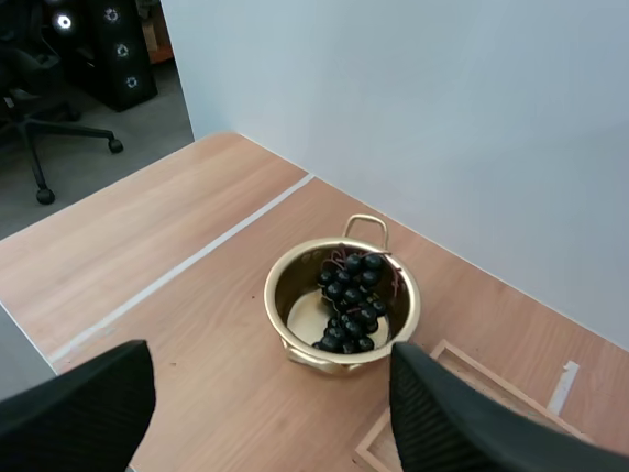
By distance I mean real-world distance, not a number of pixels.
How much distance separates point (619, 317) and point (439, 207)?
243 mm

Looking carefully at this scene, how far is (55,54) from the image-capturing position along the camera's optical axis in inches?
57.40

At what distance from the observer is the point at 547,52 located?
1.242ft

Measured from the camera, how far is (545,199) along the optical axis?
45.8 cm

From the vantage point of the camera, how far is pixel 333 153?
0.65 m

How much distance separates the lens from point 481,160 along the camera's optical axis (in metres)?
0.48

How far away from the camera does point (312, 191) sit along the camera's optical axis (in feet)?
2.24

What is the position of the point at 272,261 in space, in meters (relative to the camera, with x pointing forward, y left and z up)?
(0.578, 0.057, -0.034)

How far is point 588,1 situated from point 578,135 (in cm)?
11.5

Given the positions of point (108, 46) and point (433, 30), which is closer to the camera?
point (433, 30)

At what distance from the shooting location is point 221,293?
0.54m

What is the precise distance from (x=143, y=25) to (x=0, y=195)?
977 millimetres

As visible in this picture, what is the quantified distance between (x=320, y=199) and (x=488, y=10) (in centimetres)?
35.1

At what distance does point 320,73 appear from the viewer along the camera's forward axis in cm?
57.6

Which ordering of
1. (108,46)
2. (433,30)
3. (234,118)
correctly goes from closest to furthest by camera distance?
(433,30), (234,118), (108,46)

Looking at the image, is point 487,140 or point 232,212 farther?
point 232,212

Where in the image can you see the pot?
[280,306]

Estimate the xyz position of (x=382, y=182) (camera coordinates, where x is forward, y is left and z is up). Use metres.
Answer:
(0.615, -0.097, 0.078)
